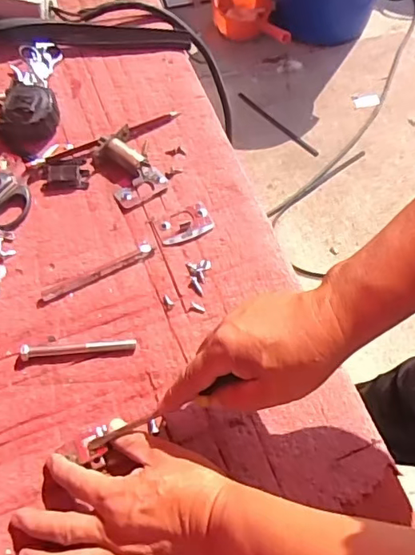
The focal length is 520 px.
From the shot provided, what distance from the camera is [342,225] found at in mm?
1365

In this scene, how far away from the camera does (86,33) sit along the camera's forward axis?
2.046 feet

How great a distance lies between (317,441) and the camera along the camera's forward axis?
1.435 ft

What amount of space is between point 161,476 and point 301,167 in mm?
1172

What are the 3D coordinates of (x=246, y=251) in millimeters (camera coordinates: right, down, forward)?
(39, -25, 517)

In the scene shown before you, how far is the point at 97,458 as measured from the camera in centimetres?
42.1

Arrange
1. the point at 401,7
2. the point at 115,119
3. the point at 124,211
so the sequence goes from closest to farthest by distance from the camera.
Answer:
the point at 124,211
the point at 115,119
the point at 401,7

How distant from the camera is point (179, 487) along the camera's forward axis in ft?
1.208

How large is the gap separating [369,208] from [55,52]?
0.992 metres

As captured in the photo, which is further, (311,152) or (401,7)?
(401,7)

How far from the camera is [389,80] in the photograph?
1.579m

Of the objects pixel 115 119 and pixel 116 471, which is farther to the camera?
pixel 115 119

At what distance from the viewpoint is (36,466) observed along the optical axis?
423 mm

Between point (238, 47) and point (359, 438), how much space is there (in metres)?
1.442

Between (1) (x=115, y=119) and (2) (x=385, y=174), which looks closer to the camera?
(1) (x=115, y=119)

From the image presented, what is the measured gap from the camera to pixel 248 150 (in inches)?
56.31

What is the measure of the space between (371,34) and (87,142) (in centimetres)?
144.4

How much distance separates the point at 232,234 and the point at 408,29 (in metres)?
1.541

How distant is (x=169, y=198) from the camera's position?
54.2 centimetres

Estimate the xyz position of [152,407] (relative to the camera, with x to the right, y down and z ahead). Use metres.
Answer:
(-0.047, 0.111, 0.446)

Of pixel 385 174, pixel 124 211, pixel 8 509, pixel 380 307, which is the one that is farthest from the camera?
pixel 385 174

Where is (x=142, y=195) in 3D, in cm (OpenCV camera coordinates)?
(-6.7, -8.5, 54.2)

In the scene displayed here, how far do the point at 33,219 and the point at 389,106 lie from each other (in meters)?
1.301
